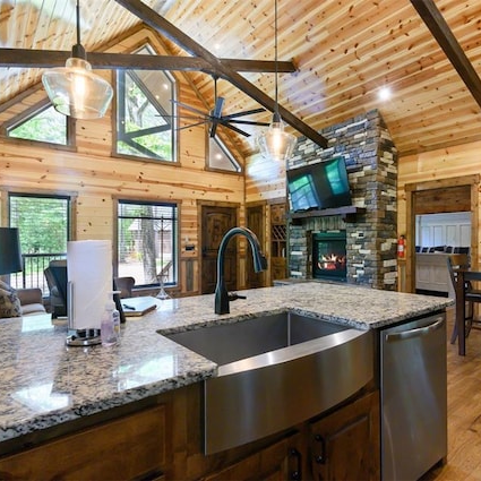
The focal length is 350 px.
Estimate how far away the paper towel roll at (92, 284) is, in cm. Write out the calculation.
Edges: (89, 239), (91, 329)
Actual size ~ 30.0 cm
Size in pixels = sqrt((91 - 89)**2 + (329 - 239)**2) = 90 px
Distance from the camera = focal length * actual size / size in pixels = 350 * 30.0 / 90 = 116.7 cm
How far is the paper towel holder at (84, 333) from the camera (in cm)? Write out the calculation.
Edges: (72, 281), (72, 346)
Actual size ~ 21.6 cm
Size in pixels = 346 - 281 = 65 px
Distance from the camera = focal length * actual size / size in pixels = 350 * 21.6 / 65 = 116.3 cm
